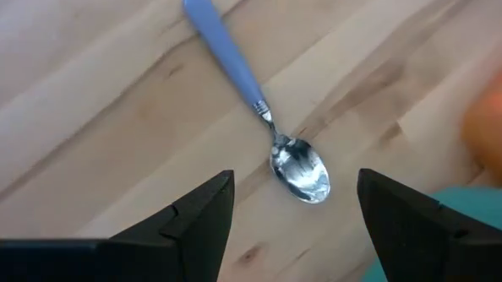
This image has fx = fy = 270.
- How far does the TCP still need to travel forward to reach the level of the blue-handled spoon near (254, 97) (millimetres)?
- 89 millimetres along the approach axis.
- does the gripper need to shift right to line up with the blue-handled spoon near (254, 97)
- No
